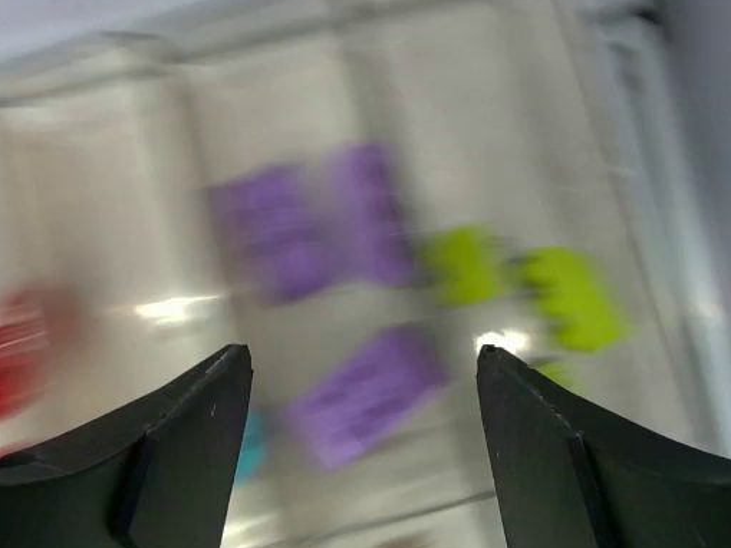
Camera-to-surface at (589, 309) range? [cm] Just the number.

23

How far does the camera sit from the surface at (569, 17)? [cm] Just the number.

27

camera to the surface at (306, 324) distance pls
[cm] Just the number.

27

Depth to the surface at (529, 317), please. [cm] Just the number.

26

